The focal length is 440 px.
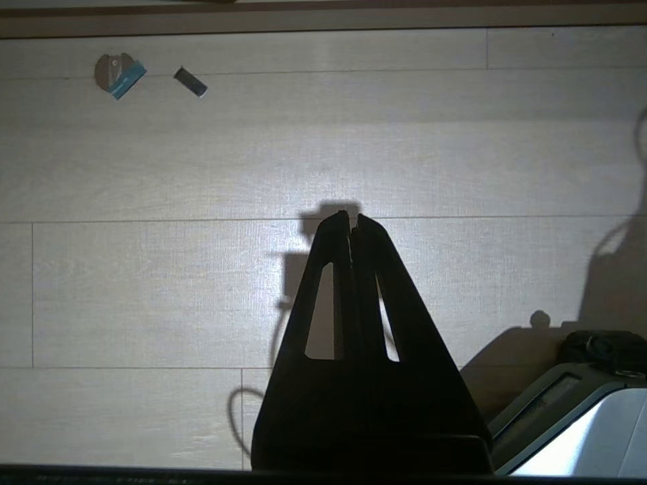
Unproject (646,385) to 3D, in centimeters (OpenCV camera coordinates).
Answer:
(24.6, 10.9, 33.5)

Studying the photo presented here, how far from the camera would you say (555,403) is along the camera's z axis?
36.3 centimetres

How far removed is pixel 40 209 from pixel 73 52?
219 millimetres

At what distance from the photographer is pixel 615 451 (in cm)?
33.3

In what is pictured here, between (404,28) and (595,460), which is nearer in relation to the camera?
(595,460)

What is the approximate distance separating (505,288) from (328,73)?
1.215 feet

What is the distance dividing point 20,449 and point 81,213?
13.16 inches

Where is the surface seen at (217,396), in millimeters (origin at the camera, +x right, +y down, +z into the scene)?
(-142, 206, 578)

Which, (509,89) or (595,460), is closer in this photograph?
(595,460)

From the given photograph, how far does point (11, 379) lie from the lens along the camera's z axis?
58.2 cm

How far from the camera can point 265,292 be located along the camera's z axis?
582 millimetres

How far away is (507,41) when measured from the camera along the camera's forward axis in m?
0.59

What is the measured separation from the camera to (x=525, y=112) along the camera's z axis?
0.59m

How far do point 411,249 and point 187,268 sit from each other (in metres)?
0.30

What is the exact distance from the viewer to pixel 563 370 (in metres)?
0.40

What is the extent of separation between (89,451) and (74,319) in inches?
7.12

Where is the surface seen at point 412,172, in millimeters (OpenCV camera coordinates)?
(118, -93, 587)

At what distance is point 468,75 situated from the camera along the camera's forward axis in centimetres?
58.8

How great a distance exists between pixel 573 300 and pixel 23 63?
80.9cm

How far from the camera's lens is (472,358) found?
1.901 ft
